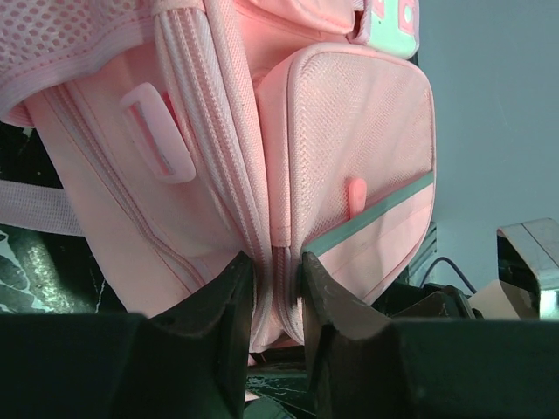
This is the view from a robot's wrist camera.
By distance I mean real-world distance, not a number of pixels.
Measured point to point, the spot at pixel (231, 71) and the spot at pixel (338, 299) are 3.1in apart.
From where the picture was taken, the spot at pixel (175, 209) is about 5.8in away.
Straight-line distance, the spot at pixel (407, 168) to the spot at pixel (184, 257): 6.5in.
The range from the camera to the spot at pixel (407, 168) is 9.5in.
